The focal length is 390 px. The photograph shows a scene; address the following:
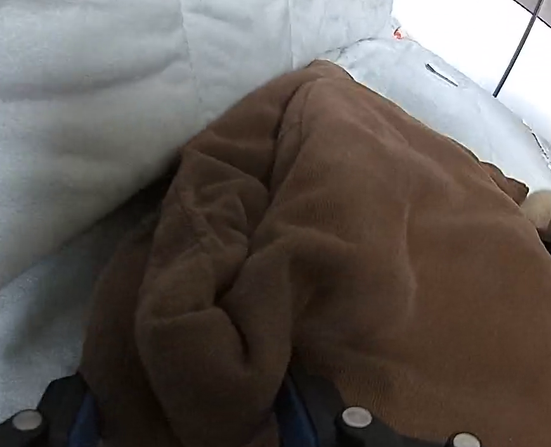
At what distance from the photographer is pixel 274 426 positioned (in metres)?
0.088

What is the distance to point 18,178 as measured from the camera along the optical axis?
0.103 m

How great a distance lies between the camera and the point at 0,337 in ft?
0.327

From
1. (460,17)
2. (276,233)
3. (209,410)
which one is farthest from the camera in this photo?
(460,17)

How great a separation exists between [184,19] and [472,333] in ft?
0.590

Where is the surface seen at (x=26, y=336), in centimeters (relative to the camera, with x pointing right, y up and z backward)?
(-8.2, -3.8, -10.7)

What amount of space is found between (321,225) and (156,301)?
51mm

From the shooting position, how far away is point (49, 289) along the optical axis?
0.122 meters

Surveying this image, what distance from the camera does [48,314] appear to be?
0.117 meters

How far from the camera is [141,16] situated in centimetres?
13.9

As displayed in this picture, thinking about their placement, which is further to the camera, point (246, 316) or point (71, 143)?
point (71, 143)

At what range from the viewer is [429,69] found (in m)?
0.824

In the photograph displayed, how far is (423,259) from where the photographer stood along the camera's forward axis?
132 mm

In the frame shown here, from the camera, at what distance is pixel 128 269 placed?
0.356 ft

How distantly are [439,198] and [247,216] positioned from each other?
0.084m

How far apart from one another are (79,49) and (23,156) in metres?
0.044

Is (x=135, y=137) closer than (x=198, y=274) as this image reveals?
No

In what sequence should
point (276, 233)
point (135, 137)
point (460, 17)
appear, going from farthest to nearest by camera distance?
point (460, 17) > point (135, 137) > point (276, 233)

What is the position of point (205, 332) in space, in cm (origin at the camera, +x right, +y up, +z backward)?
(-1.6, -2.5, -8.6)

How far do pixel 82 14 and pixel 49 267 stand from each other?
94 mm

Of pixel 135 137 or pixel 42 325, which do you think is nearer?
pixel 42 325

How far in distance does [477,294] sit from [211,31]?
0.584 feet

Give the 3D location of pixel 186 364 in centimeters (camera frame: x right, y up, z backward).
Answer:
(-2.0, -3.2, -8.3)
